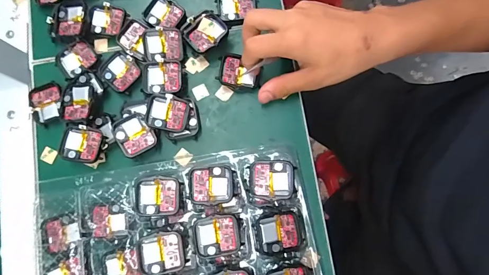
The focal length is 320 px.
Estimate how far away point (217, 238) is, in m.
0.305
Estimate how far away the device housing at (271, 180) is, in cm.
31.7
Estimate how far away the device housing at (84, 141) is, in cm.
34.0
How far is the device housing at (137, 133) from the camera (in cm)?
33.9
